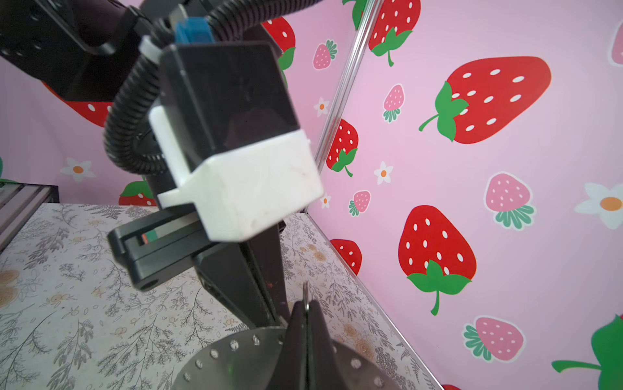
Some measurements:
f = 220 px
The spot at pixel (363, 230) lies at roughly 0.676 meters from the camera.
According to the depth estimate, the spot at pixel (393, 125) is 0.622 meters from the camera.
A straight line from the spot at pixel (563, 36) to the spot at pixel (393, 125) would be 0.325 meters long.
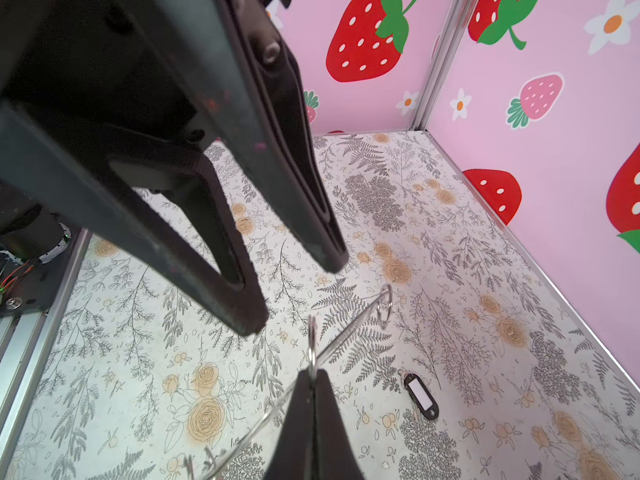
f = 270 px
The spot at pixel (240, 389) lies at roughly 0.314 meters from the camera.
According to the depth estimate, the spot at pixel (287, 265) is 0.420 meters from the camera.
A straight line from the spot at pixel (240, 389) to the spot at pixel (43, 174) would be 0.308 meters long.
